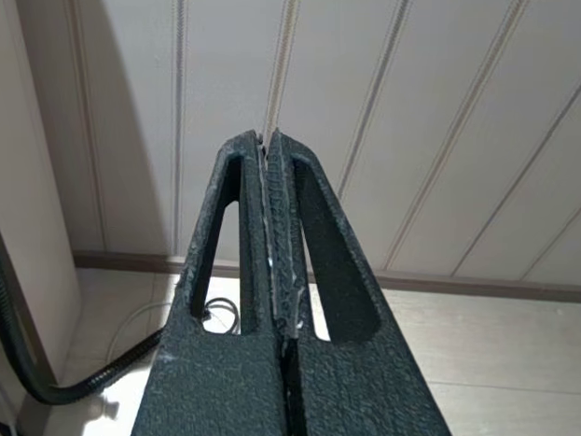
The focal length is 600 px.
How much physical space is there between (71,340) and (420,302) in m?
0.59

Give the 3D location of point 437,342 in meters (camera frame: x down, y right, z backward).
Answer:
(0.199, 0.233, -1.037)

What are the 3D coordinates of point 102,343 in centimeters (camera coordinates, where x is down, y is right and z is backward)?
(20.6, -31.3, -98.1)

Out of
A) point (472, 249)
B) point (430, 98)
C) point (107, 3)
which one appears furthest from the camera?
point (472, 249)

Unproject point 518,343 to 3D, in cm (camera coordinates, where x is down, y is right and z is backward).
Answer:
(20.0, 36.4, -105.4)

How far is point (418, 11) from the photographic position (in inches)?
25.15

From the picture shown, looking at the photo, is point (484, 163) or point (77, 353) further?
point (77, 353)

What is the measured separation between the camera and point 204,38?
67.3 cm

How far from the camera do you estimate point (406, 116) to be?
76.0cm

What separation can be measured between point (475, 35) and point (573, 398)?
0.63m

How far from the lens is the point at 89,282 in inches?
40.85

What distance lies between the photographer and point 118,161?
84.8 centimetres

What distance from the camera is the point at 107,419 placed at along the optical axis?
89.7 cm

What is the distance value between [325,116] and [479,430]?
0.54 m

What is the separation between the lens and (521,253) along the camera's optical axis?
98.6cm

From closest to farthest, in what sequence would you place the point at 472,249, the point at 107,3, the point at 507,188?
the point at 107,3 < the point at 507,188 < the point at 472,249

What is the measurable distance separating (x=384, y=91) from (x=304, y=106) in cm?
9.8

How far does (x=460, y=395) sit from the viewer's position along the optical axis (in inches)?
38.98

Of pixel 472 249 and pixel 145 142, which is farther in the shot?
pixel 472 249

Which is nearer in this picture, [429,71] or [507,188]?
[429,71]

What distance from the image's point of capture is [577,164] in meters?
0.82

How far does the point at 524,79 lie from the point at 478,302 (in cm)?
48.6

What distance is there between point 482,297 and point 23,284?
2.497 ft
